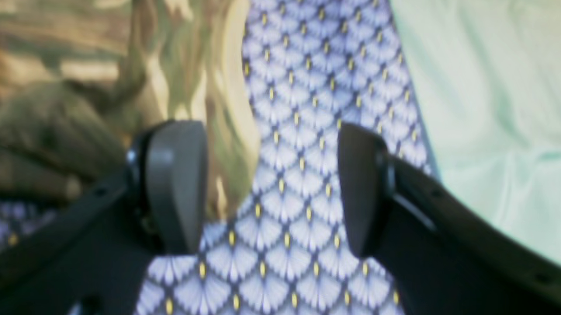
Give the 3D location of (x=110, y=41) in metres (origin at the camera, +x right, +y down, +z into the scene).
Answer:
(-0.118, -0.080, 0.220)

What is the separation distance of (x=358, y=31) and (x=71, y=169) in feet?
0.902

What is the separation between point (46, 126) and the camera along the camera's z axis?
17.9 cm

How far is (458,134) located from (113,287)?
13.24 inches

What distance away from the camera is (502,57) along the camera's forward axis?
418 millimetres

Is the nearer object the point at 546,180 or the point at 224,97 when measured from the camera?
the point at 224,97

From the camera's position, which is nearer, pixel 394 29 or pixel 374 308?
pixel 374 308

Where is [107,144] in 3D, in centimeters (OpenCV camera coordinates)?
(-10.5, -0.7, 19.0)

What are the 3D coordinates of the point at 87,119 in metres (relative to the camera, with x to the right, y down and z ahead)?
(-0.116, -0.023, 0.190)

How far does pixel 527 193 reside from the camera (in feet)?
1.102

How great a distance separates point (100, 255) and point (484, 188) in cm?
33.9

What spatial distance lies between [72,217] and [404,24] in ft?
1.242

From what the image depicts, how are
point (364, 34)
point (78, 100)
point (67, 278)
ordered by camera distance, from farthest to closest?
1. point (364, 34)
2. point (78, 100)
3. point (67, 278)

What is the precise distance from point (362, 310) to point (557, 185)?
30.2 centimetres

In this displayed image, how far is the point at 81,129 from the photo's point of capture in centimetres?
18.6

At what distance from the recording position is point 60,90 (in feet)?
0.626

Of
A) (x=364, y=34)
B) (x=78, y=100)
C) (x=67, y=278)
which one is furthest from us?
(x=364, y=34)

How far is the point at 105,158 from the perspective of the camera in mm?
187

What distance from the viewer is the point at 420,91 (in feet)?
1.071

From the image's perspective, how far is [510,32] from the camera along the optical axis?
0.453m

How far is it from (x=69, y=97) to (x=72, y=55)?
0.035 metres

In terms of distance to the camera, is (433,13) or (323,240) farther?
(433,13)

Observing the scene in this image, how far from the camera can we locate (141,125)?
0.206 meters
